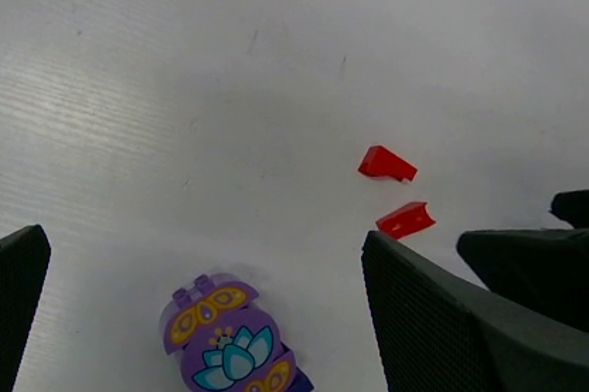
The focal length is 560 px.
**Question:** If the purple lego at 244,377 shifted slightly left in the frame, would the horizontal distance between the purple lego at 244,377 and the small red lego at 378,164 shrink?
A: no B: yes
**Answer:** A

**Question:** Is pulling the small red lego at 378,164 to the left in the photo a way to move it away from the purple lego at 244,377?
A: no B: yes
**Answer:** A

